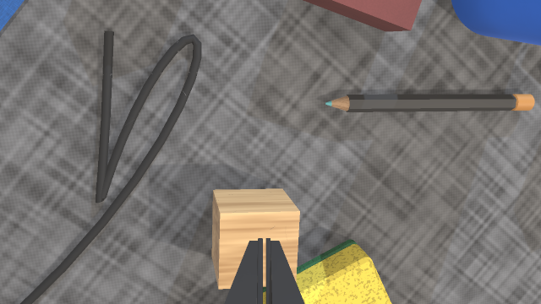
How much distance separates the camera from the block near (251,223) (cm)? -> approx. 23.7 cm
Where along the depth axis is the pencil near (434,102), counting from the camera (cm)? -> approx. 27.4 cm
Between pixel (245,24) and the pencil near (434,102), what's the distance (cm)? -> approx. 11.2 cm
